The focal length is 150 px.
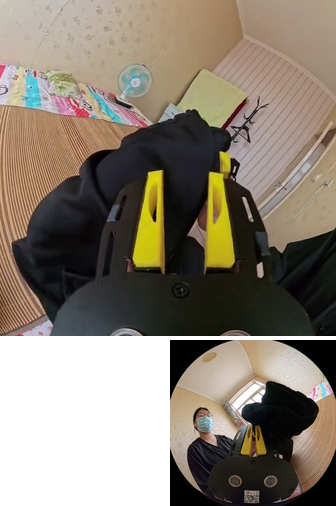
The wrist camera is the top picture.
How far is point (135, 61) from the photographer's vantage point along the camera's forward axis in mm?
1784

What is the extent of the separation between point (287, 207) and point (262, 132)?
1.642 metres

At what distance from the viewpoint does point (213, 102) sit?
258.3 cm

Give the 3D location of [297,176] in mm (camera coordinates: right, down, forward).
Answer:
(1970, 109, 1685)

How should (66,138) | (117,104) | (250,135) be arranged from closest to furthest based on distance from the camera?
(66,138)
(117,104)
(250,135)

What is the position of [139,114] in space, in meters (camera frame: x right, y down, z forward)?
(-0.390, -0.711, 1.888)

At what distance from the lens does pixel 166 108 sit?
2912mm

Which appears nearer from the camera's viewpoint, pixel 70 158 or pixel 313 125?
pixel 70 158

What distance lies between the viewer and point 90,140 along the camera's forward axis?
0.870 meters

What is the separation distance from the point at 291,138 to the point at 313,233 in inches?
86.41

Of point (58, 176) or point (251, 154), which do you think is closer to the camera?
point (58, 176)

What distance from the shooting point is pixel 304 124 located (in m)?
2.033

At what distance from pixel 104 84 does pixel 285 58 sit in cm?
358.2

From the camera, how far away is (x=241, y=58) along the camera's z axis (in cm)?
245.6

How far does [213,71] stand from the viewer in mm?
2780

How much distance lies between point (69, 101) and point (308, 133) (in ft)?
12.217

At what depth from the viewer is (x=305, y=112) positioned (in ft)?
6.509

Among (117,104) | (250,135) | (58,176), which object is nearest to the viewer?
(58,176)

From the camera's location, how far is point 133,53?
166.8 centimetres

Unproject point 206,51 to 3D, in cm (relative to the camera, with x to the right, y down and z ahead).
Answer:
(67.7, -230.0, 228.9)

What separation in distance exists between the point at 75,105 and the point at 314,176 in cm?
278.2

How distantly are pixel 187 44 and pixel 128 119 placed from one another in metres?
1.771

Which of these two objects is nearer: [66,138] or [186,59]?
[66,138]
